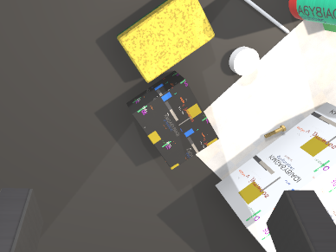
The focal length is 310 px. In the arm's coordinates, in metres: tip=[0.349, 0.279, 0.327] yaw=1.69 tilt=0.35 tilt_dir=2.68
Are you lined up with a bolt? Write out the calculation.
Bolt: pixel (276, 131)
Spot straight below the gripper: (91, 45)
Gap right in the image ~ 0.281 m
Gap up in the image ~ -0.136 m
Image right, in the arm's axes = (cos(yaw), sin(yaw)) = (cos(1.69), sin(1.69)) = (-0.119, 0.993)
Image up, in the arm's axes = (-sin(yaw), cos(yaw)) = (-0.993, -0.119)
Move = gap right * image right + gap up * image up = 0.281 * (-0.119, 0.993) + (-0.136) * (-0.993, -0.119) = (0.102, 0.295) m
Target = tip + move = (0.349, 0.279) + (0.102, 0.295) = (0.451, 0.574) m
Distance to move = sqrt(0.102**2 + 0.295**2) = 0.312 m
Lined up (within 0.02 m)? 0.312 >= 0.02, so no
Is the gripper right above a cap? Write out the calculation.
Cap: pixel (244, 61)
Spot straight below the gripper: (91, 45)
Gap right in the image ~ 0.203 m
Gap up in the image ~ -0.022 m
Image right, in the arm's axes = (cos(yaw), sin(yaw)) = (cos(1.69), sin(1.69)) = (-0.119, 0.993)
Image up, in the arm's axes = (-sin(yaw), cos(yaw)) = (-0.993, -0.119)
Move = gap right * image right + gap up * image up = 0.203 * (-0.119, 0.993) + (-0.022) * (-0.993, -0.119) = (-0.002, 0.204) m
Target = tip + move = (0.349, 0.279) + (-0.002, 0.204) = (0.347, 0.483) m
Distance to move = sqrt((-0.002)**2 + 0.204**2) = 0.204 m
Lined up (within 0.02 m)? 0.204 >= 0.02, so no
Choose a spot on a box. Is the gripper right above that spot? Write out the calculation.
Box: pixel (172, 119)
Spot straight below the gripper: (91, 45)
Gap right in the image ~ 0.097 m
Gap up in the image ~ -0.088 m
Image right, in the arm's axes = (cos(yaw), sin(yaw)) = (cos(1.69), sin(1.69)) = (-0.119, 0.993)
Image up, in the arm's axes = (-sin(yaw), cos(yaw)) = (-0.993, -0.119)
Move = gap right * image right + gap up * image up = 0.097 * (-0.119, 0.993) + (-0.088) * (-0.993, -0.119) = (0.076, 0.107) m
Target = tip + move = (0.349, 0.279) + (0.076, 0.107) = (0.425, 0.386) m
Distance to move = sqrt(0.076**2 + 0.107**2) = 0.131 m
Lined up (within 0.02 m)? 0.131 >= 0.02, so no
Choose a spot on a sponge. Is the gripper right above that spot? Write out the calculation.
Sponge: pixel (166, 35)
Spot straight below the gripper: (91, 45)
Gap right in the image ~ 0.087 m
Gap up in the image ~ 0.016 m
Image right, in the arm's axes = (cos(yaw), sin(yaw)) = (cos(1.69), sin(1.69)) = (-0.119, 0.993)
Image up, in the arm's axes = (-sin(yaw), cos(yaw)) = (-0.993, -0.119)
Move = gap right * image right + gap up * image up = 0.087 * (-0.119, 0.993) + 0.016 * (-0.993, -0.119) = (-0.026, 0.084) m
Target = tip + move = (0.349, 0.279) + (-0.026, 0.084) = (0.323, 0.363) m
Distance to move = sqrt((-0.026)**2 + 0.084**2) = 0.088 m
Lined up (within 0.02 m)? 0.088 >= 0.02, so no
